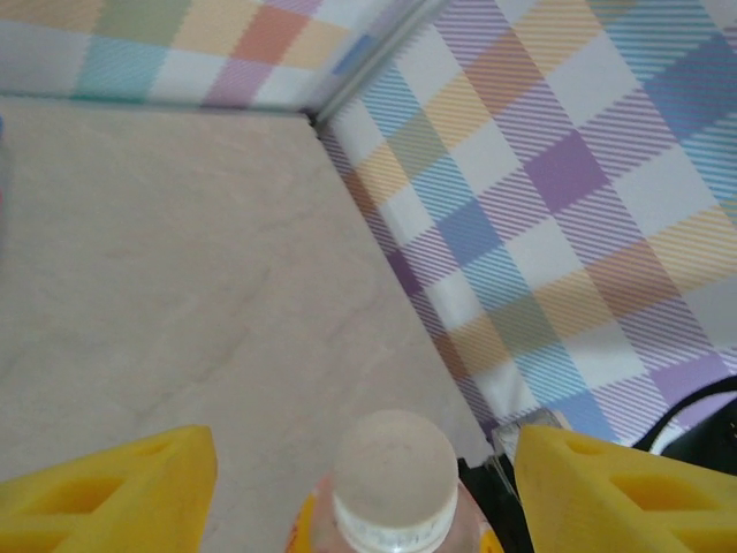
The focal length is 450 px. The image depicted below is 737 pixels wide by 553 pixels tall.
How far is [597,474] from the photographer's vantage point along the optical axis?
2.68 inches

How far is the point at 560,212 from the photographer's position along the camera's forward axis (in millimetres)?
663

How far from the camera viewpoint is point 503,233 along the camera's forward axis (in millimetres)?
720

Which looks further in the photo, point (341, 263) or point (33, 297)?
point (341, 263)

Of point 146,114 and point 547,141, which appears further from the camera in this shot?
point 547,141

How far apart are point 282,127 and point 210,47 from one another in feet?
0.627

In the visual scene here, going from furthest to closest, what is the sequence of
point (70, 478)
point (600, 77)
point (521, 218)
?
point (521, 218), point (600, 77), point (70, 478)

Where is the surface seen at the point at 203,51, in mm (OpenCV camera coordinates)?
(-201, -288, 569)

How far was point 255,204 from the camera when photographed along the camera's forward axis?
24.54 inches

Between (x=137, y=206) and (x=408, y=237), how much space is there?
465 millimetres

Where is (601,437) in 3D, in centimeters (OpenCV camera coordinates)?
(37.6, 25.0, 70.3)

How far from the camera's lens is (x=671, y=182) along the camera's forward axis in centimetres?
57.6

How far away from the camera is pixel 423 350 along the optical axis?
2.401ft

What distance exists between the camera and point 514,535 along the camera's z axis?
0.643 feet

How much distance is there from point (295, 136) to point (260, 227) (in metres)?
0.222

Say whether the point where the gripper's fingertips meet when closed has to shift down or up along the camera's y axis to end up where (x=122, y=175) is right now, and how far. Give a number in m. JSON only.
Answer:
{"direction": "up", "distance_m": 0.150}

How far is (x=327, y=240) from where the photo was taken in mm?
693

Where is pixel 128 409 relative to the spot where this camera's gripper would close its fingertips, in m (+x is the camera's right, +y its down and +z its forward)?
(-0.211, 0.083, 0.312)

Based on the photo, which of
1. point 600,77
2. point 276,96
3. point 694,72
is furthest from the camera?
point 276,96

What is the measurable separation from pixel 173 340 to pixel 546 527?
0.444m

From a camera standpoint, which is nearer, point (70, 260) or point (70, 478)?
point (70, 478)

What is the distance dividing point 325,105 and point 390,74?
136mm

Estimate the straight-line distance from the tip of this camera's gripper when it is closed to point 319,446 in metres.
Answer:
0.460

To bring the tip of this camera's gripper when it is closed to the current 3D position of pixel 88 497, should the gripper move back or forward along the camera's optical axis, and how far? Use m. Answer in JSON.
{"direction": "back", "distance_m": 0.022}

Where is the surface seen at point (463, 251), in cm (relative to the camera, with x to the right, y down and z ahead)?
(17.2, -4.5, 76.9)

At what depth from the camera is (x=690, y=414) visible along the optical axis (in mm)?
587

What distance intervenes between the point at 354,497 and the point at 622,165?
0.642 metres
